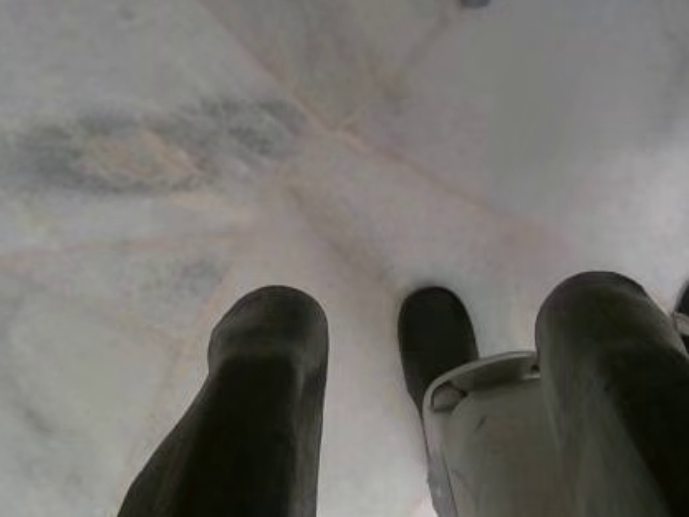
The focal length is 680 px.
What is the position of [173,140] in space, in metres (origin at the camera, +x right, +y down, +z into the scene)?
(-0.151, -0.104, 0.613)

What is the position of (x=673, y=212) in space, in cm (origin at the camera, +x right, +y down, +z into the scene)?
(29.8, -4.1, 59.6)

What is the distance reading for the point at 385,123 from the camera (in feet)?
1.978

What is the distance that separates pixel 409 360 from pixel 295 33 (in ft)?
0.998

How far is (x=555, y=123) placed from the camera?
597 mm

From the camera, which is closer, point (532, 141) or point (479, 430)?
point (479, 430)

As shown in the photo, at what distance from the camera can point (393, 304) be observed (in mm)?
604

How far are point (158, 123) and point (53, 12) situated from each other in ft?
0.436

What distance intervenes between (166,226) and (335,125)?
0.176m

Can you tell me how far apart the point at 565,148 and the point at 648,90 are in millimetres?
91

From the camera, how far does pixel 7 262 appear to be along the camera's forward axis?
62.4 cm

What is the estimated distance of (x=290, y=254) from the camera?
1.996 ft

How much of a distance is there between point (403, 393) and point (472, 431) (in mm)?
378

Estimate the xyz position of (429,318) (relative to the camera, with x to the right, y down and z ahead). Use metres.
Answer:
(0.074, 0.053, 0.583)

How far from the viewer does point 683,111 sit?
1.947 feet

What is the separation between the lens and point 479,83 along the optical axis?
0.599 meters

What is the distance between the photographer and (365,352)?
1.986 feet

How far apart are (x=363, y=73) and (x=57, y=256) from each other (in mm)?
319

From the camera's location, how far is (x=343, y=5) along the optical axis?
0.602m

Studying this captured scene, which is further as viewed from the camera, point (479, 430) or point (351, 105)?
point (351, 105)

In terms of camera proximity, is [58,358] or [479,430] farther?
[58,358]
